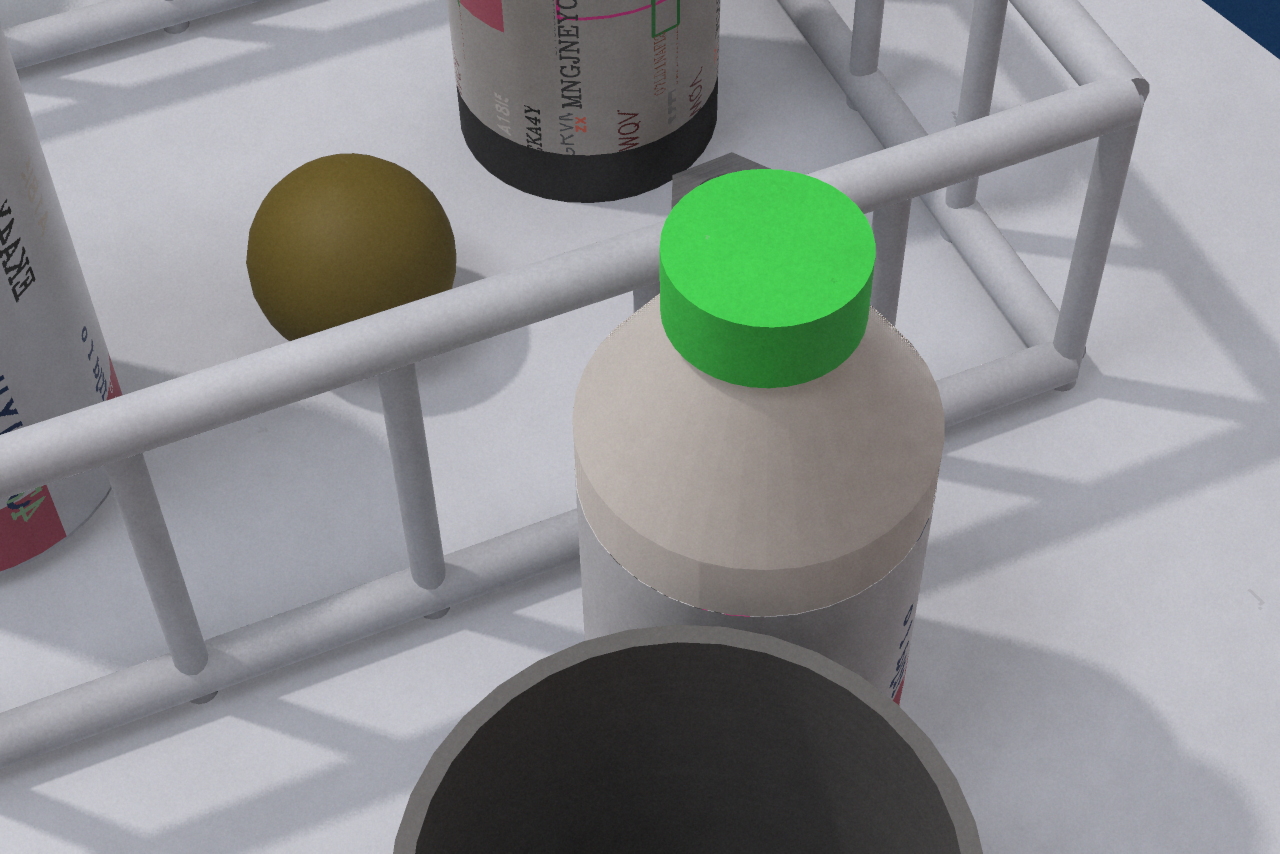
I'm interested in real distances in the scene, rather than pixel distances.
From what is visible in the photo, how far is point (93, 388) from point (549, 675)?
14.2cm

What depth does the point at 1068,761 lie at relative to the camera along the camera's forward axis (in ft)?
1.250

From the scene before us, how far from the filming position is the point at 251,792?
37.9 centimetres

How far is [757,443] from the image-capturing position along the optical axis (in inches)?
11.68

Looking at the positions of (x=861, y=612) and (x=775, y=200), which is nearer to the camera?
(x=775, y=200)

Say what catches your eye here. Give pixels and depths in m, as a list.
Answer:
- bottle [760, 436]: 0.296 m

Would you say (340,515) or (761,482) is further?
(340,515)

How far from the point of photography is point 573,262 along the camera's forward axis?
0.345 meters

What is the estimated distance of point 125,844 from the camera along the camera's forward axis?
373mm

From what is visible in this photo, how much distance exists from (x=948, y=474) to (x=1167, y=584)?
4.8 centimetres

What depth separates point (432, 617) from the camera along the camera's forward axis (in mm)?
401

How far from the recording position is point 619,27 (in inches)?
16.94

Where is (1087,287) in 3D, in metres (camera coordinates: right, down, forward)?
(0.088, -0.027, 0.409)

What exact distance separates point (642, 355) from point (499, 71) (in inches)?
6.19

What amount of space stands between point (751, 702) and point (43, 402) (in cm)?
15.1

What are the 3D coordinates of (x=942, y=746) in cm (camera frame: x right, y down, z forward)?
(5.5, 5.9, 38.3)

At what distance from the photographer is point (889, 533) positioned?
30.8 centimetres

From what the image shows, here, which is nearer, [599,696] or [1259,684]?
[599,696]
